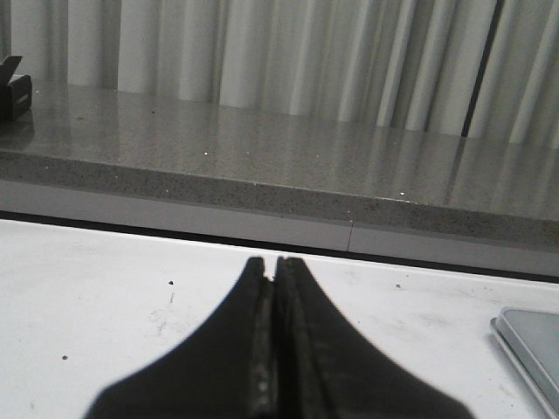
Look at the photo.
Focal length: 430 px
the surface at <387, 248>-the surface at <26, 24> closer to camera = The surface at <387, 248>.
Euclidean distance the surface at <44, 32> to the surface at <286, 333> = 1.224 metres.
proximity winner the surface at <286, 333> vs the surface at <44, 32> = The surface at <286, 333>.
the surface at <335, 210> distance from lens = 0.578 metres.
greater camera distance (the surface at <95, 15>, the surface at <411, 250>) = The surface at <95, 15>.
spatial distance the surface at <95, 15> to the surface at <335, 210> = 0.852 metres.
